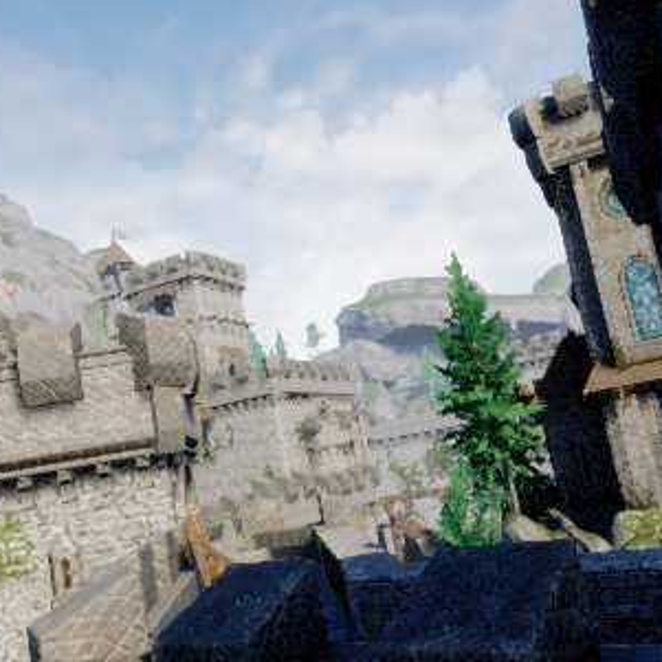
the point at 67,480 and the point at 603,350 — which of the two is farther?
the point at 603,350

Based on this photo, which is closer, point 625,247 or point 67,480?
point 67,480

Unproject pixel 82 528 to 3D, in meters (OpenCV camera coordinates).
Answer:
(-6.47, 5.20, 18.53)

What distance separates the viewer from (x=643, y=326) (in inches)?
1259

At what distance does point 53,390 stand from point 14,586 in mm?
5086

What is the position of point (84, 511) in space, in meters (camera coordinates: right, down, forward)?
(-6.44, 4.76, 18.62)

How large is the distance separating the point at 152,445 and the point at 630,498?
2278 centimetres

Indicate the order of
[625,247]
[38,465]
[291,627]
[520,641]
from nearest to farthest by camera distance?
[520,641]
[291,627]
[38,465]
[625,247]

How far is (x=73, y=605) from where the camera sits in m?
9.01

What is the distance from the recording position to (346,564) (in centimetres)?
1290

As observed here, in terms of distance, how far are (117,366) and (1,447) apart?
3513mm

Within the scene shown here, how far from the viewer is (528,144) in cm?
3458

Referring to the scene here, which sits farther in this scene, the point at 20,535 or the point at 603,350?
the point at 603,350

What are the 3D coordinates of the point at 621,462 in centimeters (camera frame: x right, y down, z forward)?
(1335, 609, 3172)

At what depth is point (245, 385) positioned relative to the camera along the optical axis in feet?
233

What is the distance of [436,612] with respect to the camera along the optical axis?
5525 millimetres

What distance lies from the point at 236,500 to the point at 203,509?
3.06 m

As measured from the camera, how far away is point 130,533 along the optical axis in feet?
61.1

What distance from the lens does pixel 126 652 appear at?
28.5 feet

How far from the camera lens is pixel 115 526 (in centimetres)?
1861

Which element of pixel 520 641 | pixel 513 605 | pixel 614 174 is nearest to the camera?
pixel 520 641

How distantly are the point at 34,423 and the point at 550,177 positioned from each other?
26441 millimetres

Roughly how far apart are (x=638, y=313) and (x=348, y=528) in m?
19.9
